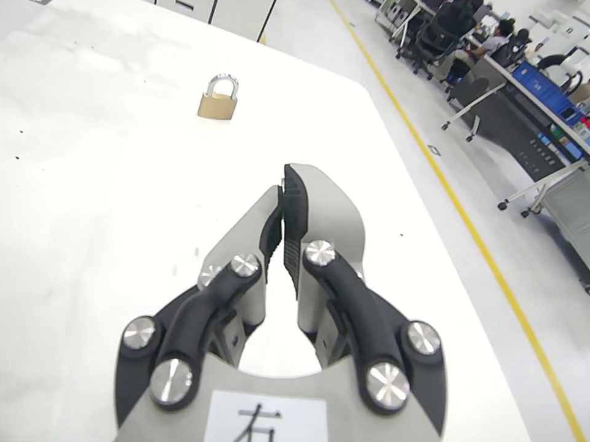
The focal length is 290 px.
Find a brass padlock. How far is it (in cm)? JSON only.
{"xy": [214, 105], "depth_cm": 36.6}
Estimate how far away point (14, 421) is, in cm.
14.0
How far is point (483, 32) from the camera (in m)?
3.52
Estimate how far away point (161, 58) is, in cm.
43.2
